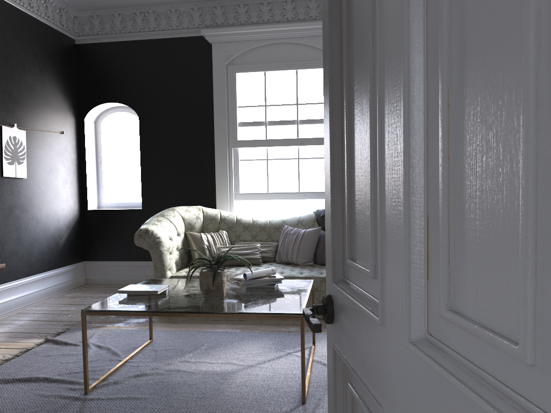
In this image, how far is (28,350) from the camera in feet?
13.2

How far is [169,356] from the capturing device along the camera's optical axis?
3809mm

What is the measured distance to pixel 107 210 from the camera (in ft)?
22.7

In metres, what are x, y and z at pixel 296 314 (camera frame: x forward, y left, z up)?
(2.89, -0.13, -0.60)

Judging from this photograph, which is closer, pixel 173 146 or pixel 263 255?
pixel 263 255

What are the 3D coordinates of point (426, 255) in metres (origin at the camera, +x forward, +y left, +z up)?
(0.73, -0.23, -0.06)

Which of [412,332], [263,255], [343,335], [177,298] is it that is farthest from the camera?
[263,255]

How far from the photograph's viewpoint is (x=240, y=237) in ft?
19.4

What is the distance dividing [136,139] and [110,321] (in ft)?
10.4

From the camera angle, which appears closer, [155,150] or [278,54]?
[278,54]

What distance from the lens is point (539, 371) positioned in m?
0.48

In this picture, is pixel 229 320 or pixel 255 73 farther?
pixel 255 73

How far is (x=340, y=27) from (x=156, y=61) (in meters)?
6.04

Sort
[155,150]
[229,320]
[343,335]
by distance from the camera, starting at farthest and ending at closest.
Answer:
[155,150]
[229,320]
[343,335]

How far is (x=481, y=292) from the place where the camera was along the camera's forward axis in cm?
59

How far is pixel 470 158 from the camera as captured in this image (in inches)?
23.8

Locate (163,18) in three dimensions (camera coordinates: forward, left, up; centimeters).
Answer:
(659, 155, 273)

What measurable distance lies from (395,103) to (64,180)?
6.54 meters

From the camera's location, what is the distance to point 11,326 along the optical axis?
15.7 feet

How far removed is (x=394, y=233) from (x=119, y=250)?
6.61 m

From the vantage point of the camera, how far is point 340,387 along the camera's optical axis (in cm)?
126

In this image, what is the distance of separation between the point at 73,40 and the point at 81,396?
5.47m

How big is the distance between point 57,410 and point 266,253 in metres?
3.13
